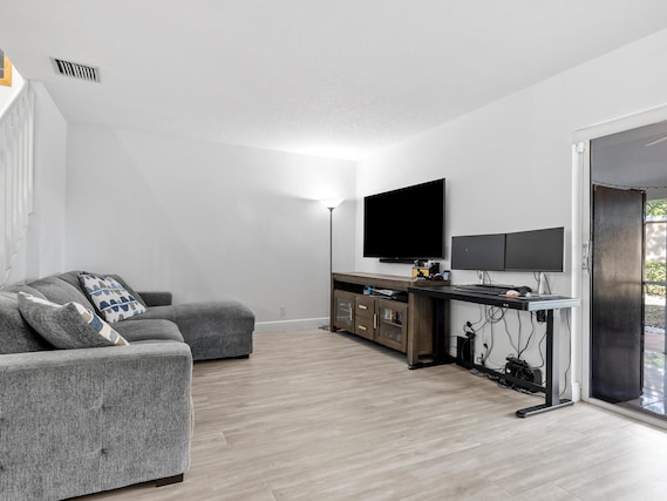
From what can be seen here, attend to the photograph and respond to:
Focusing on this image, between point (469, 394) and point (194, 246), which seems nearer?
point (469, 394)

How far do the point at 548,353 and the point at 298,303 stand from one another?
117 inches

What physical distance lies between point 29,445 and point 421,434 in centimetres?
179

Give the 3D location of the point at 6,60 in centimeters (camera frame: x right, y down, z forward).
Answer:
(-300, -174, 332)

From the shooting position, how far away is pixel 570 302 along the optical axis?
254cm

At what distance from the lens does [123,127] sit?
3.90m

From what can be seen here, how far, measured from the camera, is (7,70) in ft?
10.7

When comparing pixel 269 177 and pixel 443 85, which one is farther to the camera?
pixel 269 177

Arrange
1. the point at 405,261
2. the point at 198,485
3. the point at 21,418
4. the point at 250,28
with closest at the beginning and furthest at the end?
the point at 21,418, the point at 198,485, the point at 250,28, the point at 405,261

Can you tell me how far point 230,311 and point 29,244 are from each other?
5.39ft

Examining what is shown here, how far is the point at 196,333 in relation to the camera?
3.26 meters

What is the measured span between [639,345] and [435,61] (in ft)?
8.26

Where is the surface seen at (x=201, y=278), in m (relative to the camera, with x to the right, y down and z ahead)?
(-1.55, 0.33, 4.32)

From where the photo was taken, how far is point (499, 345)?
10.5ft

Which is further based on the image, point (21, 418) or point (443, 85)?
point (443, 85)

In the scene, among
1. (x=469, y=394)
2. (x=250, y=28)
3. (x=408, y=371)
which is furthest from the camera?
(x=408, y=371)

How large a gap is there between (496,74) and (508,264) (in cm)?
141

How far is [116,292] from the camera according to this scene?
3.22m

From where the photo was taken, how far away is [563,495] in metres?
1.59

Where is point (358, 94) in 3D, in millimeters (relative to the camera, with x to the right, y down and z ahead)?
(200, -1294, 3120)

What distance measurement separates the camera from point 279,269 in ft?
15.5

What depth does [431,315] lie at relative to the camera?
3536mm

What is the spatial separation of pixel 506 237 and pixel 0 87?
4537 millimetres
